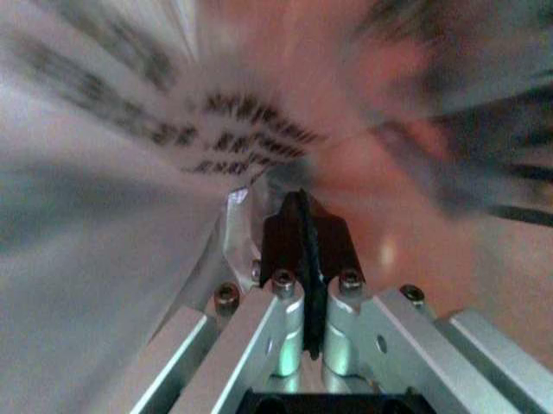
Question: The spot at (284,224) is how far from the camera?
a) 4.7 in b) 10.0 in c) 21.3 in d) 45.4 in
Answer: a)

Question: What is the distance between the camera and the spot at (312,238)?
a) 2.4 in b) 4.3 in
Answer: b)

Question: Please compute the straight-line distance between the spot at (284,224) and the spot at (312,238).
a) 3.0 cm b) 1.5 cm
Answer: b)

